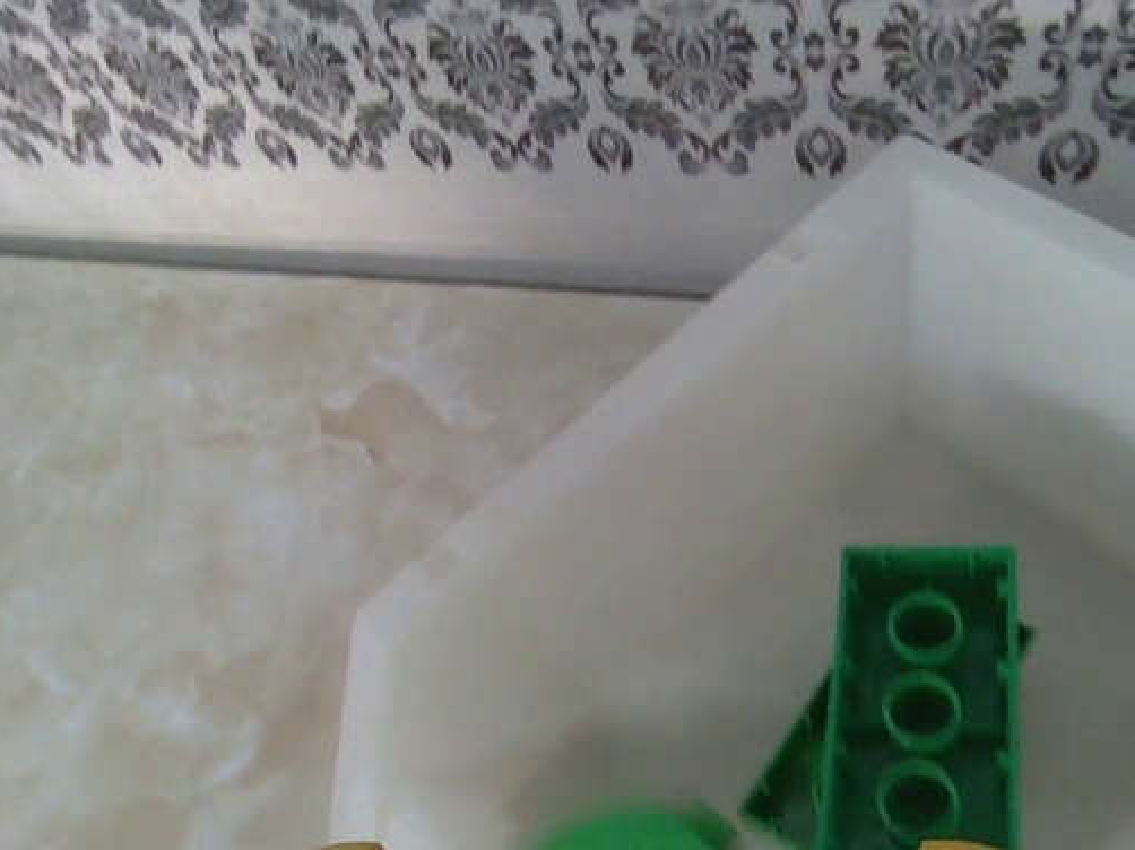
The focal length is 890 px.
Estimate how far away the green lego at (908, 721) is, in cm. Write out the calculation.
True span ≈ 3.1 cm
Opposite edges: (827, 720), (1017, 723)
Span in the image = √((1017 - 827)² + (723 - 720)²) = 190 px
Distance = focal length × true span / span in the image = 890 × 3.1 / 190 = 14.5 cm
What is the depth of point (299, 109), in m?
0.27
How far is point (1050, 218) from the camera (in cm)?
15.8
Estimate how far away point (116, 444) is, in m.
0.30
